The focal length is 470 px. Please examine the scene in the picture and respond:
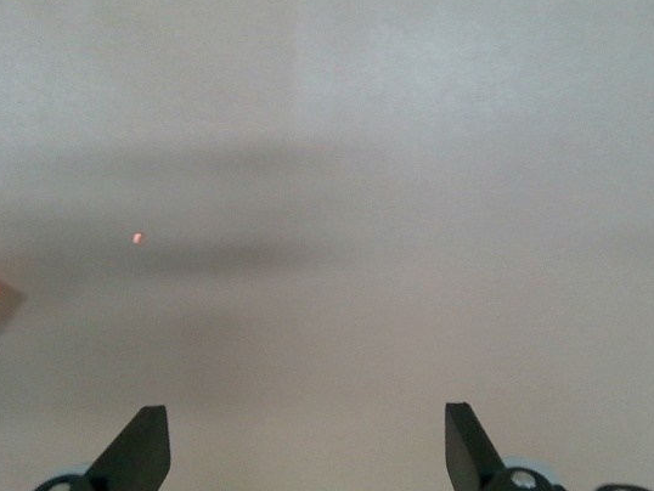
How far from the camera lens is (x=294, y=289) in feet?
1.796

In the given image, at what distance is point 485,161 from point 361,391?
309 millimetres

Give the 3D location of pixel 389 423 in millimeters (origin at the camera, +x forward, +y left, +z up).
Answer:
(588, -79, -223)

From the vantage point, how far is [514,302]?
1.757 ft

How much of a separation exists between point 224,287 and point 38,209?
22.7cm

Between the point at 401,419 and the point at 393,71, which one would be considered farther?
the point at 401,419

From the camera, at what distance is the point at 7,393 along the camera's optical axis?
605 millimetres

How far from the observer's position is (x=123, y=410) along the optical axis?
1.978 feet

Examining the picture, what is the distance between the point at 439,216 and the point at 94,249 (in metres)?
0.395

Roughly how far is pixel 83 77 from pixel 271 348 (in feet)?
1.192

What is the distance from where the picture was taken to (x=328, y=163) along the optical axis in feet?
1.659

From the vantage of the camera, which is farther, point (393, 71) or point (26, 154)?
point (26, 154)

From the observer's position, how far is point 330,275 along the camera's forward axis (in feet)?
1.771

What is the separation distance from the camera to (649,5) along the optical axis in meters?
0.446

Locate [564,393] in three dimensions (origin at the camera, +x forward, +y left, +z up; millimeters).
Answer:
(563, -289, -180)

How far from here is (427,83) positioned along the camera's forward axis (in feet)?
1.567

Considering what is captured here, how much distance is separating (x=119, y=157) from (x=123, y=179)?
2.4 cm

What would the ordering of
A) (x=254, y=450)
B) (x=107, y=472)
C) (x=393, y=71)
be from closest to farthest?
(x=107, y=472), (x=393, y=71), (x=254, y=450)

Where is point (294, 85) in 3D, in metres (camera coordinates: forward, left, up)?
(0.486, 0.033, 0.166)

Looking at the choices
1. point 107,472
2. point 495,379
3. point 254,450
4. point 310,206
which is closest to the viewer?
point 107,472

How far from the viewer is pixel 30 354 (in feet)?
1.928

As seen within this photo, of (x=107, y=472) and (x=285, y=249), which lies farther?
(x=285, y=249)

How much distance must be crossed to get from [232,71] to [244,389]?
37.3 centimetres
